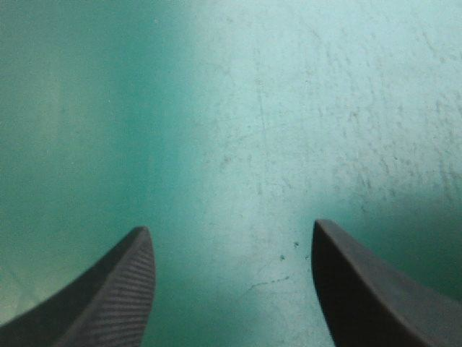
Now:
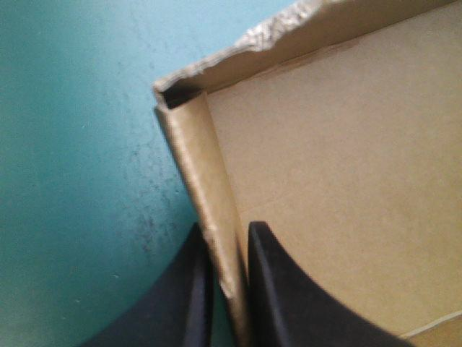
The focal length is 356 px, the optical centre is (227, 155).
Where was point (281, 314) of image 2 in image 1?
on the gripper
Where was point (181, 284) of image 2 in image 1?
on the gripper
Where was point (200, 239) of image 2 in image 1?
on the gripper
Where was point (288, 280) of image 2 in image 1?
on the gripper
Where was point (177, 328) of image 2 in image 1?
on the gripper
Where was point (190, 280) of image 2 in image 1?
on the gripper
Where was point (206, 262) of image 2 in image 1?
on the gripper
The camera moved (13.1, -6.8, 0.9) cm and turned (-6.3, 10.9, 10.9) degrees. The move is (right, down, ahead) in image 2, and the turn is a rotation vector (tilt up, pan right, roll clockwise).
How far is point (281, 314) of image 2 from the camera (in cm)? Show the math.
Same point in image 1: it moves with the camera, so can't triangulate
Depth ≈ 6.8 cm
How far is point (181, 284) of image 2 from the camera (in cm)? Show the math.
Same point in image 1: it moves with the camera, so can't triangulate
Depth ≈ 8.1 cm
